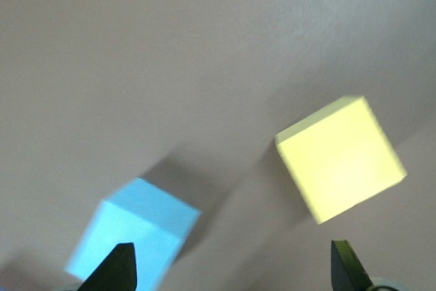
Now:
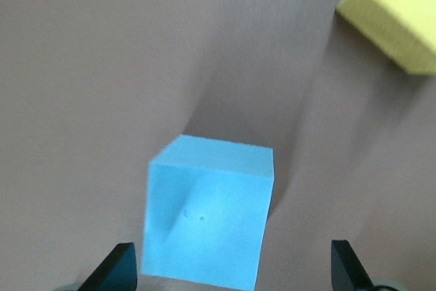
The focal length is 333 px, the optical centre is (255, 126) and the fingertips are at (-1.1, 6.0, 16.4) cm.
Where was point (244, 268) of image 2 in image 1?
out of view
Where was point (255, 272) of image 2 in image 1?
out of view
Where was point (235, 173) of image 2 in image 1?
[158, 227]
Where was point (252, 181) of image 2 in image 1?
[168, 237]
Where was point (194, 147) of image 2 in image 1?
[143, 193]
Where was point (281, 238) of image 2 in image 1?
[182, 278]
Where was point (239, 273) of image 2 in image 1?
out of view
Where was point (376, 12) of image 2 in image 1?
[284, 162]
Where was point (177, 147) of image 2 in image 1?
[130, 190]
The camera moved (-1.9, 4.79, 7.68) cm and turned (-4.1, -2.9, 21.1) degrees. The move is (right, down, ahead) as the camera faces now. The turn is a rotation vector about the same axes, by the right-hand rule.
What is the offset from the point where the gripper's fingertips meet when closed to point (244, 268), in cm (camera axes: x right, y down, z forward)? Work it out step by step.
In image 1: out of view, so can't triangulate
Depth by eye ≈ 16.4 cm
Right of the camera = (x - centre x) * depth / focal length = (244 - 255) * 16.4 / 333 = -0.5 cm
Down from the camera = (y - centre y) * depth / focal length = (268 - 126) * 16.4 / 333 = 7.0 cm
From the fingertips = (right, down, depth) - fingertips = (-0.5, 7.0, 16.4) - (-1.1, 6.0, 16.4) = (0.6, 1.0, 0.0) cm
Between the fingers? maybe
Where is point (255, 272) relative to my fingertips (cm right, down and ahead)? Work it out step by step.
In image 1: out of view, so can't triangulate
Depth by eye ≈ 16.4 cm
Right of the camera = (x - centre x) * depth / focal length = (255 - 255) * 16.4 / 333 = 0.0 cm
Down from the camera = (y - centre y) * depth / focal length = (272 - 126) * 16.4 / 333 = 7.2 cm
From the fingertips = (right, down, depth) - fingertips = (0.0, 7.2, 16.4) - (-1.1, 6.0, 16.4) = (1.1, 1.2, 0.0) cm
Between the fingers? maybe
